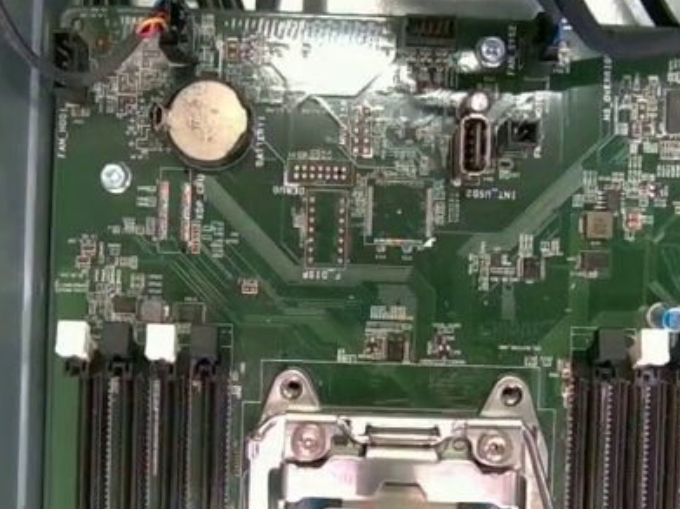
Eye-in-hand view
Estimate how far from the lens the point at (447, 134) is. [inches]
~7.0 inches

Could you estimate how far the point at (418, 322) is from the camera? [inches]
~6.9 inches

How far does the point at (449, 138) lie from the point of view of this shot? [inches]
~7.0 inches

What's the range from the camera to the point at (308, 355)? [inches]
~6.9 inches

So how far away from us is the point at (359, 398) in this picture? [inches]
~6.9 inches

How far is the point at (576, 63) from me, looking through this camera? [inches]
~7.1 inches

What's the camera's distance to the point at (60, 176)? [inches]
~7.0 inches

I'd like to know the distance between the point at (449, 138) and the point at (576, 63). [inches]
~1.5 inches

